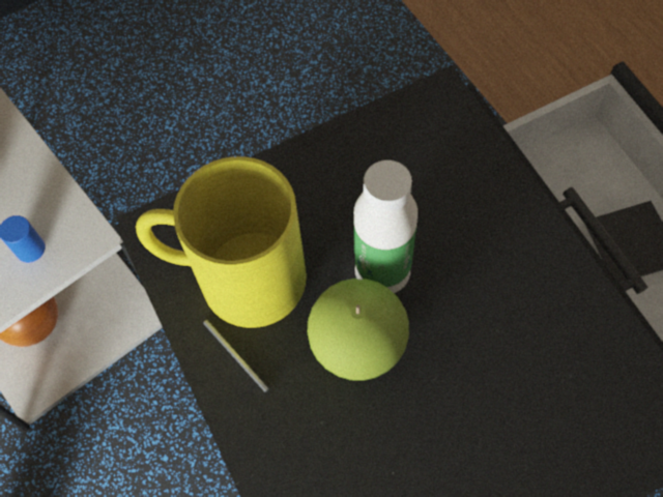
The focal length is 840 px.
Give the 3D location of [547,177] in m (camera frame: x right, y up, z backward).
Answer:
(0.226, 0.074, -0.886)

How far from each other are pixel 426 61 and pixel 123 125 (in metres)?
0.43

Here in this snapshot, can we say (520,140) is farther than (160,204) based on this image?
Yes

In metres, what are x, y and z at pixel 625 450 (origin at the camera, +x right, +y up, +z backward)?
(0.205, -0.142, -0.591)

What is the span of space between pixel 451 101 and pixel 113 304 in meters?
0.52

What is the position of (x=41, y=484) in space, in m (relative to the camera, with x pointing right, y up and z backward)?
(-0.326, -0.266, -0.953)

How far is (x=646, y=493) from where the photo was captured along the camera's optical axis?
0.58m

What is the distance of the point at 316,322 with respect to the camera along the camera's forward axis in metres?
0.58

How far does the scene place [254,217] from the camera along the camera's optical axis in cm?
64.6

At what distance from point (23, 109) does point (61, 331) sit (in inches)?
13.74

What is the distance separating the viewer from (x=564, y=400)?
60.8 cm

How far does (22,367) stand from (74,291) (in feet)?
0.36

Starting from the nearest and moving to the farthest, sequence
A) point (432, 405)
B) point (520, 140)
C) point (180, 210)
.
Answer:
point (180, 210)
point (432, 405)
point (520, 140)

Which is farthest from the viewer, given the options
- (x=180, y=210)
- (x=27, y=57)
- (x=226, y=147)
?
(x=27, y=57)

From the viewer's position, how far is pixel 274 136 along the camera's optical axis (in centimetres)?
114.5

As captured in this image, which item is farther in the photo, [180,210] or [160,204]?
[160,204]

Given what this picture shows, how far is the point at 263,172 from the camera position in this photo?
57.8 cm

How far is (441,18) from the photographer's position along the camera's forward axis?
230.2 cm

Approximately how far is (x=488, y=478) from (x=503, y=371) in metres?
0.08

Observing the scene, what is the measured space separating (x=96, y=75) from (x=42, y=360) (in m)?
0.43

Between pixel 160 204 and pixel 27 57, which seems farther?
pixel 27 57

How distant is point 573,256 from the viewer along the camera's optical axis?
65.7cm

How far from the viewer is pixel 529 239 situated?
26.15 inches
